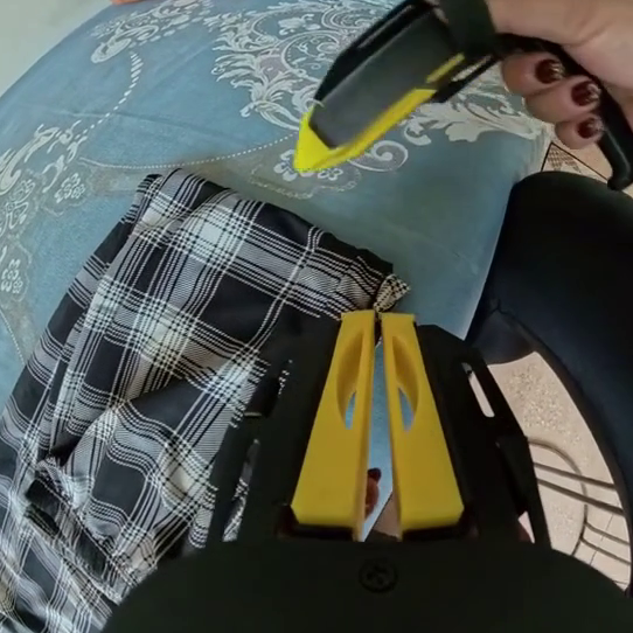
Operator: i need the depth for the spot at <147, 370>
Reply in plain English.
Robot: The depth of the spot at <147, 370> is 0.266 m.
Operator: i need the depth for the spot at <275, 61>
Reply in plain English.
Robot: The depth of the spot at <275, 61> is 0.384 m.
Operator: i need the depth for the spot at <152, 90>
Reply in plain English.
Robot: The depth of the spot at <152, 90> is 0.403 m.
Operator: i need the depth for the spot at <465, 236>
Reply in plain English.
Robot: The depth of the spot at <465, 236> is 0.275 m.
